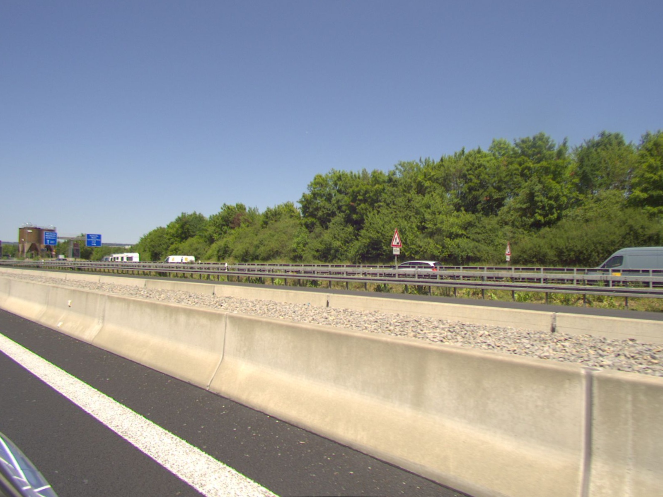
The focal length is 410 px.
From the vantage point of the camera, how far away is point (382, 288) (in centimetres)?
2248

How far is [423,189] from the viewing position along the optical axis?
50.9m

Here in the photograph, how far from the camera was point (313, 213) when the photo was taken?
61.4 m

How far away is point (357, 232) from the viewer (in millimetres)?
54254

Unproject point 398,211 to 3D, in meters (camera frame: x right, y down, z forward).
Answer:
(7.77, -4.21, 48.07)

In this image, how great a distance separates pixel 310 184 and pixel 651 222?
42510 millimetres

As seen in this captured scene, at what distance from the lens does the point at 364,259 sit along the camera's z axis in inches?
1996

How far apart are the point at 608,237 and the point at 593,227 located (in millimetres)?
1335

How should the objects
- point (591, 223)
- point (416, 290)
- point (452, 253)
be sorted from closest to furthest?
1. point (416, 290)
2. point (591, 223)
3. point (452, 253)

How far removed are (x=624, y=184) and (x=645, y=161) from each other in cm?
308

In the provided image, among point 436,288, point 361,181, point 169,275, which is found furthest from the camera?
point 361,181

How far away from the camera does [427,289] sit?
2078cm

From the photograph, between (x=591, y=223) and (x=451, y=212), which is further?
(x=451, y=212)

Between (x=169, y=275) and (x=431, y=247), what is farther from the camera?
(x=431, y=247)

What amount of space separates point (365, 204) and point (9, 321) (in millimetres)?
46779

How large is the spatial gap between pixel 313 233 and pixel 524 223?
101ft

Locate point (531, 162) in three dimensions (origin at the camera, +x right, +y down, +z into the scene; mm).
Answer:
(22037, -9145, 45144)

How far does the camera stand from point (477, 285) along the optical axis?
59.7ft

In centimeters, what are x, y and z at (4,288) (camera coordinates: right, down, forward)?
(-933, 110, 1192)

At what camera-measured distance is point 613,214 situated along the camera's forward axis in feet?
111

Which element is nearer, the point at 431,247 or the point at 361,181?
the point at 431,247

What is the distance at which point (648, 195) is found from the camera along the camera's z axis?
32.9 m

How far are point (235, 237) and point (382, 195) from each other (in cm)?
3449
